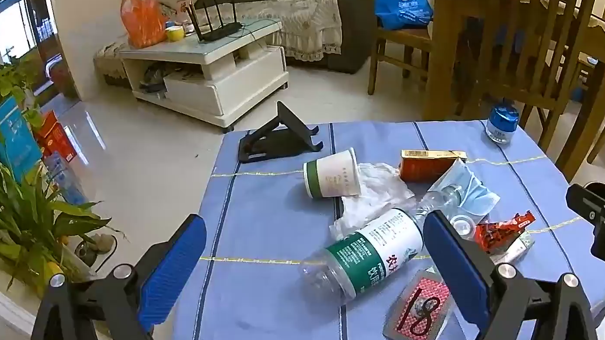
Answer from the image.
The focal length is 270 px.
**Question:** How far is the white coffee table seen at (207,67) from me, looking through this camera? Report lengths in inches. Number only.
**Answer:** 47.3

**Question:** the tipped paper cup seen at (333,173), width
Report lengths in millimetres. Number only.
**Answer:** 71

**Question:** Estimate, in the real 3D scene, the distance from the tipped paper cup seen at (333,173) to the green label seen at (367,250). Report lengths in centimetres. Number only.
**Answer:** 12.3

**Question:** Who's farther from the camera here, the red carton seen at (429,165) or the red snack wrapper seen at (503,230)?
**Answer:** red carton

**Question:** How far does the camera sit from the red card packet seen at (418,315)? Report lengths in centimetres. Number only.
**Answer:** 20.9

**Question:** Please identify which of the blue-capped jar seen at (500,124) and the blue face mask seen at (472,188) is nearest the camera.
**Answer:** blue face mask

